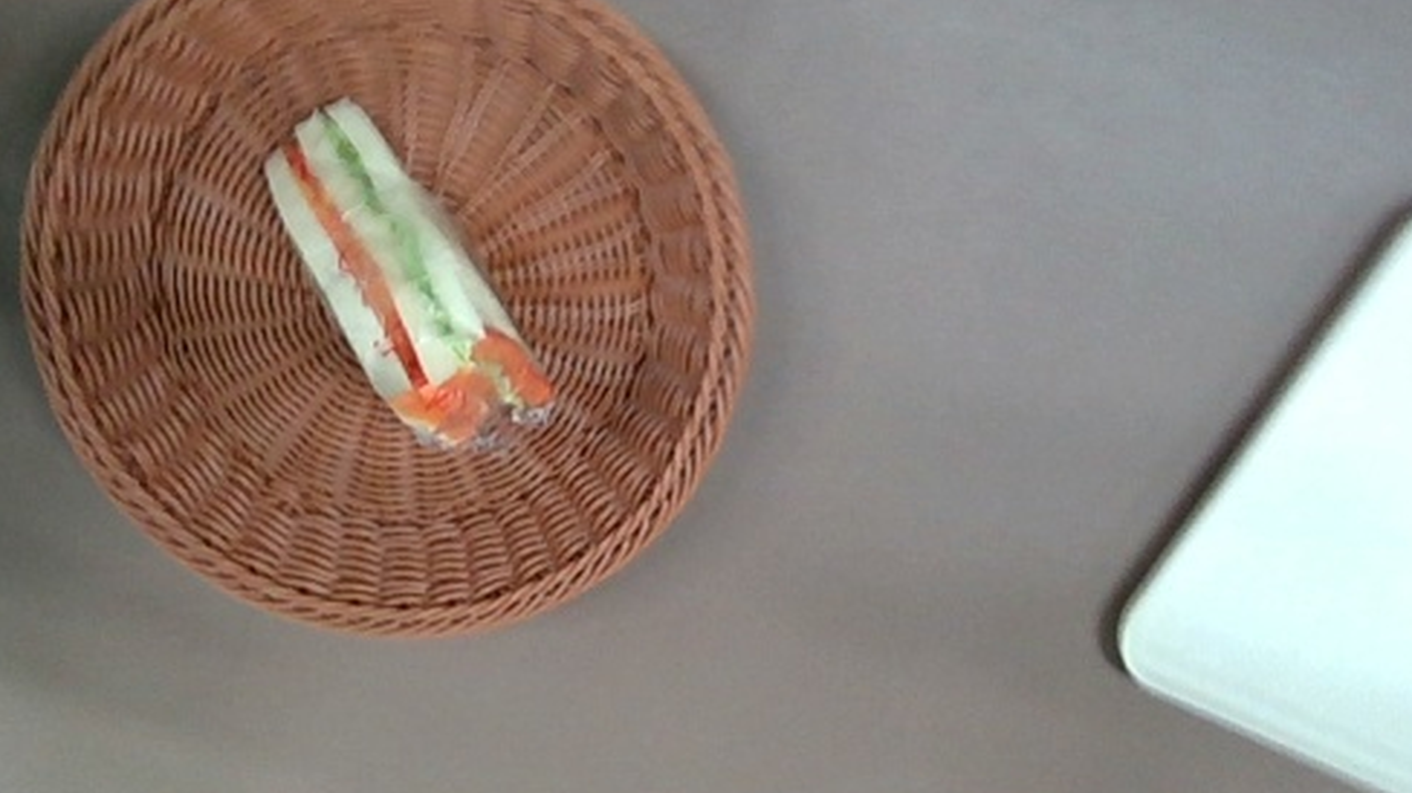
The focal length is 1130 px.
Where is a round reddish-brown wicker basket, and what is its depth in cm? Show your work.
Location: (172, 293)
Endpoints: (57, 113), (719, 444)
Apparent span = √((719 - 57)² + (444 - 113)²) = 740 px
Actual span ≈ 29.8 cm
Distance = focal length × actual span / apparent span = 1130 × 29.8 / 740 = 45.5 cm
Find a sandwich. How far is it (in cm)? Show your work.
Location: (403, 279)
Endpoints: (338, 322), (458, 246)
Apparent span = √((458 - 338)² + (322 - 246)²) = 142 px
Actual span ≈ 5.6 cm
Distance = focal length × actual span / apparent span = 1130 × 5.6 / 142 = 44.6 cm
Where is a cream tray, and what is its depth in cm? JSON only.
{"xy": [1361, 554], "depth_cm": 53.6}
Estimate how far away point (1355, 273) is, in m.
0.497
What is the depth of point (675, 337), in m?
0.488
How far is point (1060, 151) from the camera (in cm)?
48.3
